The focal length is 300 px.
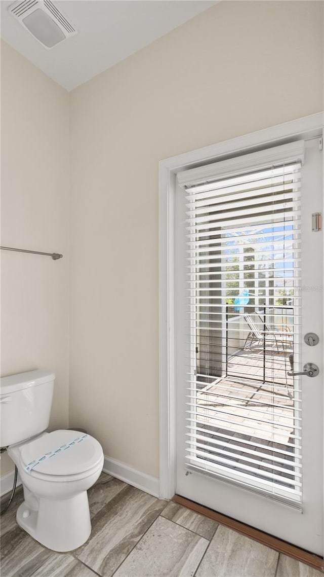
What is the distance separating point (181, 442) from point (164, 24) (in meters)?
2.40

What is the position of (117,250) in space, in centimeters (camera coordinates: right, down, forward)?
(-30, -25, 197)

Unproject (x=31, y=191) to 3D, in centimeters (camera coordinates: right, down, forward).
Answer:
(-87, -65, 200)

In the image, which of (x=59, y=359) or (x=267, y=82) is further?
(x=59, y=359)

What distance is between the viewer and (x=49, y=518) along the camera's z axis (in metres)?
1.43

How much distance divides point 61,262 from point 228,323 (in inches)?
51.7

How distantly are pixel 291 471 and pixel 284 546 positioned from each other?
0.35 meters

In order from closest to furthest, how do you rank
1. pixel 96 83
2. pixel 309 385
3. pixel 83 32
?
pixel 309 385 → pixel 83 32 → pixel 96 83

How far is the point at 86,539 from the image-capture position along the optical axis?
4.77 feet

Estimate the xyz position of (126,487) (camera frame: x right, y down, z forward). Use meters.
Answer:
(-0.22, 1.23, 1.86)

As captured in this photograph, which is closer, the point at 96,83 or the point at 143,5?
the point at 143,5

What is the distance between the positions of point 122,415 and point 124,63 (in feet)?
7.50

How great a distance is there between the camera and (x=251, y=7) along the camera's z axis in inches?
58.0

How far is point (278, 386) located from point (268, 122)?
1261 mm

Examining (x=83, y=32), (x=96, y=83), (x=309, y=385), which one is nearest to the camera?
(x=309, y=385)

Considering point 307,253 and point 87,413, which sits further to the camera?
point 87,413

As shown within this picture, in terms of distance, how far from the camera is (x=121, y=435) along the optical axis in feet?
6.37

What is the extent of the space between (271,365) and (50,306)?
1.51 metres

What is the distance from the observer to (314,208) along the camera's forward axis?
1.36 m

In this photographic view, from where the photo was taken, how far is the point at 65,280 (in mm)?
2238

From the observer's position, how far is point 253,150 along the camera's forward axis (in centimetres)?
150

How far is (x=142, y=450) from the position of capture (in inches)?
72.5

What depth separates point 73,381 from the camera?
2.22 meters
